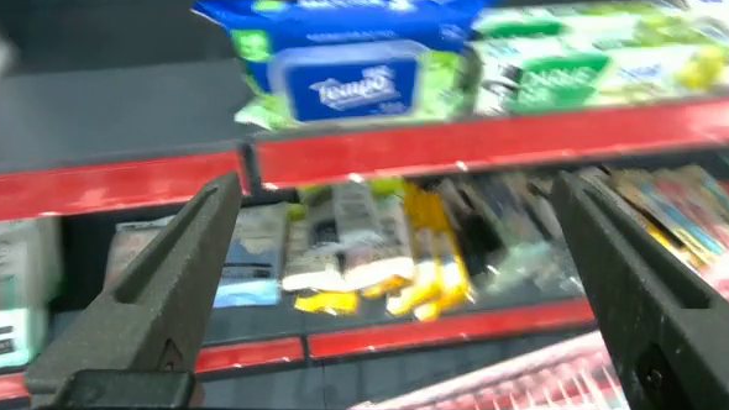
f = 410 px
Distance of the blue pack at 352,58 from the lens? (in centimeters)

approx. 28 centimeters

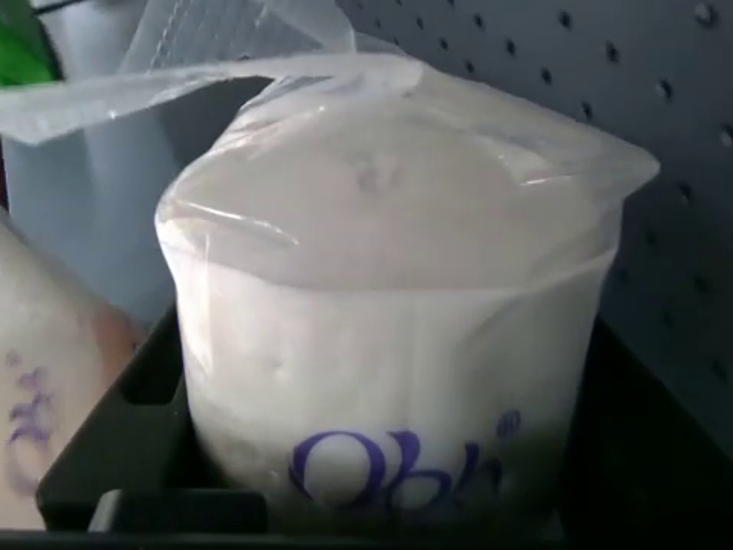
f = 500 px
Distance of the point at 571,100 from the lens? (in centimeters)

approx. 24 centimeters

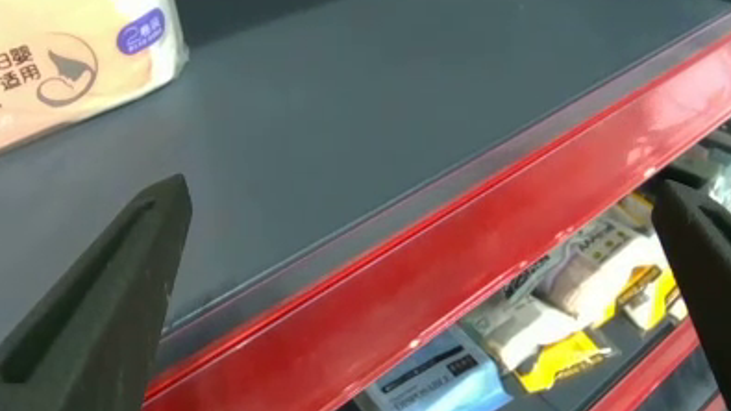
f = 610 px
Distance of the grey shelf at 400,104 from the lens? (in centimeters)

approx. 24 centimeters

